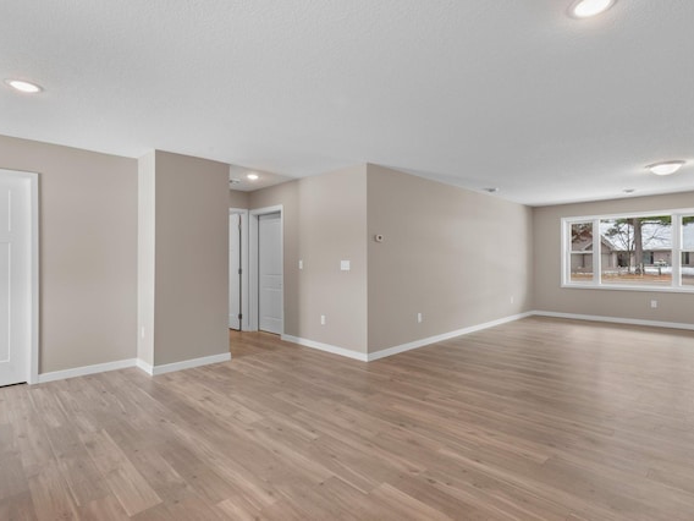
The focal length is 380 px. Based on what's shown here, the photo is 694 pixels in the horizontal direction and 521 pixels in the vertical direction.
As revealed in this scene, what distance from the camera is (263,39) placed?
2.13 m

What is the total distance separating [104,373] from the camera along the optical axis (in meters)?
4.32

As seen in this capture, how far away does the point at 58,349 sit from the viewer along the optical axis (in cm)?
416

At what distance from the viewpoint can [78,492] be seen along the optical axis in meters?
2.14

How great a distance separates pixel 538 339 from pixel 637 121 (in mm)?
3701

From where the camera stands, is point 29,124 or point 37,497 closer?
point 37,497

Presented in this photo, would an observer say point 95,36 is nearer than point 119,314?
Yes

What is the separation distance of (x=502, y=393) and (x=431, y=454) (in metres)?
1.45

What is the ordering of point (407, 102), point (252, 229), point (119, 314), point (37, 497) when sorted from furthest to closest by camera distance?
point (252, 229) > point (119, 314) > point (407, 102) > point (37, 497)

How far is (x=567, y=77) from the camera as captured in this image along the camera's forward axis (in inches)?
98.5

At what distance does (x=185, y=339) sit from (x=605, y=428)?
4197 millimetres

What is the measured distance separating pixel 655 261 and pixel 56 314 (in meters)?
9.65

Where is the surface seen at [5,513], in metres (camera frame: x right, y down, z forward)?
(-1.72, 1.27, 1.97)

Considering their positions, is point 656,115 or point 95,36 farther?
point 656,115

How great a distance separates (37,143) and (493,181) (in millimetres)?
5773

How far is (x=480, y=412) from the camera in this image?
3122mm

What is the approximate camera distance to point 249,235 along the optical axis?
676 centimetres

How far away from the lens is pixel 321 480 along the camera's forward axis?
7.24 feet

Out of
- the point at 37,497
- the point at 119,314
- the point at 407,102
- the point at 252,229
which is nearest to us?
the point at 37,497

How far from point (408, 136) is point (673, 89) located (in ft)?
6.76

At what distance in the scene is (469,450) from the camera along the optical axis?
2503mm

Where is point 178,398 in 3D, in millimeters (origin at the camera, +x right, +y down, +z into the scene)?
(-1538, 1262, 3546)

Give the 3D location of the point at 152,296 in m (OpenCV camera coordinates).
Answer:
(-2.16, 0.40, 4.30)
